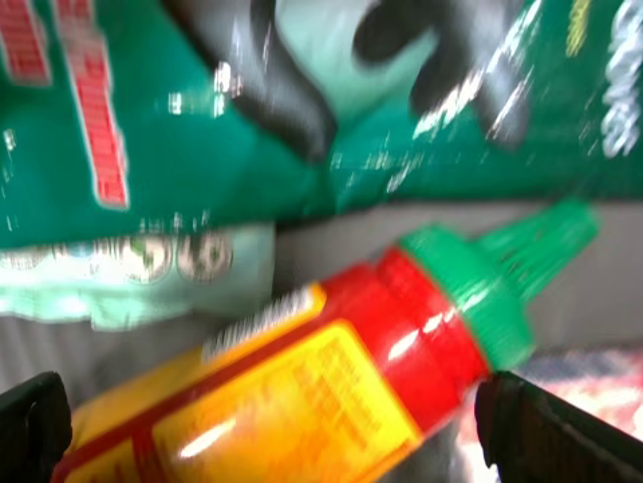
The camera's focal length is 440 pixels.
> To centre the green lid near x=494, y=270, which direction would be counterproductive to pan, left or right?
left
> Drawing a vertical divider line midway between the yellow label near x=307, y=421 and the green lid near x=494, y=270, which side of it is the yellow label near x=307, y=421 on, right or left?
left
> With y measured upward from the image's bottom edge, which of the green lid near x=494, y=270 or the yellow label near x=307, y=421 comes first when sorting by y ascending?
the yellow label
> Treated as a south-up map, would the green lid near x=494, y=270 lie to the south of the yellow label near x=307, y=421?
yes
